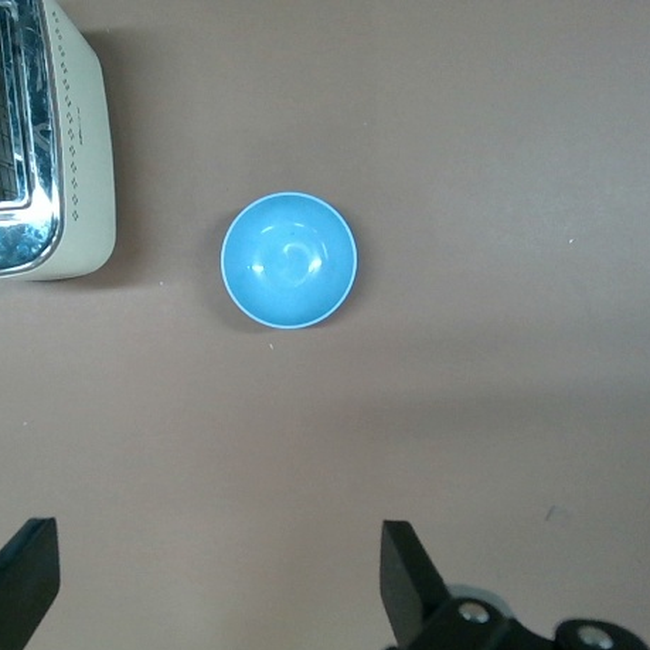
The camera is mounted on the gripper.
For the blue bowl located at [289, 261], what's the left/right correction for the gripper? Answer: right by 4.7cm
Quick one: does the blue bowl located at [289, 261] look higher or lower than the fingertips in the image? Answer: higher
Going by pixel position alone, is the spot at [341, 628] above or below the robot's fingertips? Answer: below
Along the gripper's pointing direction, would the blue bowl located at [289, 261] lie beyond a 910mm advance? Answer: no
